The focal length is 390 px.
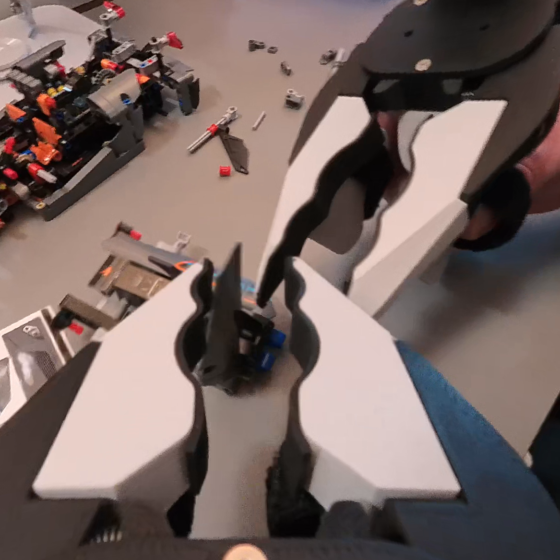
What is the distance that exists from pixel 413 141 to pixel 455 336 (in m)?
0.12

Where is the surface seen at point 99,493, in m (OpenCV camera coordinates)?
(-0.029, 0.035, 0.058)

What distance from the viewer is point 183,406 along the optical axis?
0.241 ft

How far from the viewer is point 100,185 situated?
292mm

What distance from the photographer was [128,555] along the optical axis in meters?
0.05

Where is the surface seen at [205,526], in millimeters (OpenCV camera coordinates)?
(-35, 113, 166)

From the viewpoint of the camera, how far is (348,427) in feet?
0.24

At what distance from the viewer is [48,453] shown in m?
0.06

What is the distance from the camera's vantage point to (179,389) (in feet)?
0.25

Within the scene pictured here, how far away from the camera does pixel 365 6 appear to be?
1.568 ft

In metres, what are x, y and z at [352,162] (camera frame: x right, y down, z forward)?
(0.031, -0.051, 0.180)

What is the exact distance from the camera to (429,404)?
3.09 inches

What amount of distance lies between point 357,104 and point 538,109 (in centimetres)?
6.9

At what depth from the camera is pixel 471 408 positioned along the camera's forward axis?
78 mm
